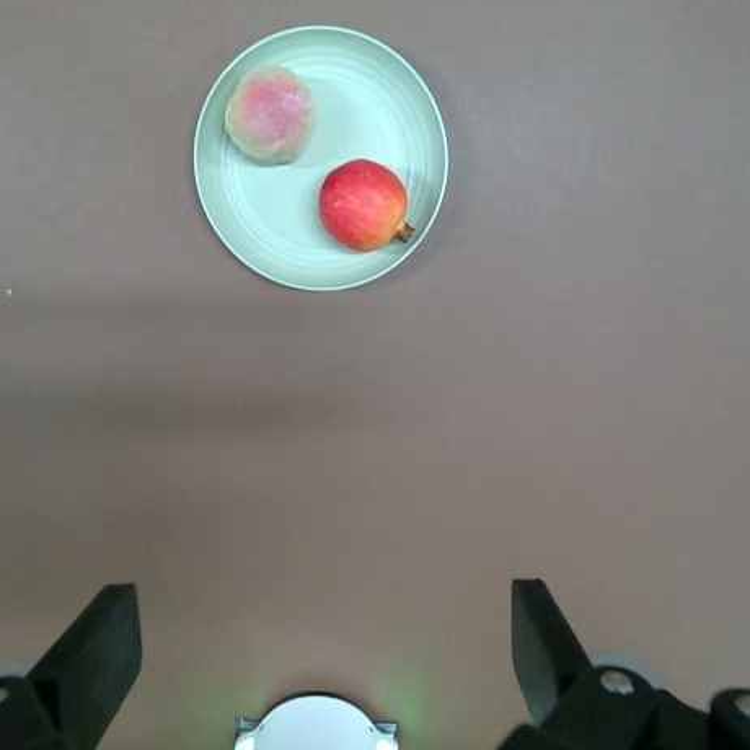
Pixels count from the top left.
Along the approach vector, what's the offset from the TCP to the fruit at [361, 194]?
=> 37.3 centimeters.
